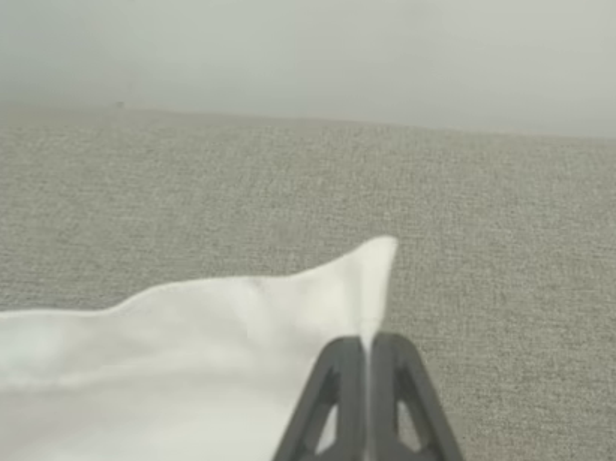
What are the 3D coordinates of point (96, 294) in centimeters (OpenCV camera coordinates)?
(-7.7, 2.4, 28.0)

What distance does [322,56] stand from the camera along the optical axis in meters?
0.517

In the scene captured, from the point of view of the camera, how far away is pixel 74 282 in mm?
286

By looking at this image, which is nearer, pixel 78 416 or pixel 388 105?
pixel 78 416

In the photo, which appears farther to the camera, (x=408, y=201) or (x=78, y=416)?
(x=408, y=201)

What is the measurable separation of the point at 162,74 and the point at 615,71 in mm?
308

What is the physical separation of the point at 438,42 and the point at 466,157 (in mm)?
164

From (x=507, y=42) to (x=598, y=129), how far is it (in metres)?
0.094

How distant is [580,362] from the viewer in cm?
25.1

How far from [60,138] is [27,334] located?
248 millimetres

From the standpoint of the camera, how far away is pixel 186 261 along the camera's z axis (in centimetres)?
29.5

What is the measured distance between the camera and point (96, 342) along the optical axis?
5.72 inches

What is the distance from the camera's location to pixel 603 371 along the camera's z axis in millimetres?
247

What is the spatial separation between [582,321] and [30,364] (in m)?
0.198

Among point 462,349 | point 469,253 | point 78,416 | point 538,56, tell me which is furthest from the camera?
point 538,56

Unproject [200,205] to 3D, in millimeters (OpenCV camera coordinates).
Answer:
(-45, -10, 324)

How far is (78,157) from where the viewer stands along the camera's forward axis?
0.362 metres

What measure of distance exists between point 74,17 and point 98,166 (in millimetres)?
212

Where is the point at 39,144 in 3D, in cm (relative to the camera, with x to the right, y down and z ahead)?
(-12.5, -3.9, 37.3)

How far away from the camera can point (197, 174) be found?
0.346 meters

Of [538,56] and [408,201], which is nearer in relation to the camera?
[408,201]

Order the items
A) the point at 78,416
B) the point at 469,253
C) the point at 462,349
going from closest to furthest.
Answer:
the point at 78,416, the point at 462,349, the point at 469,253

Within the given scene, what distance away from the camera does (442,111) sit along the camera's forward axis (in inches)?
20.81
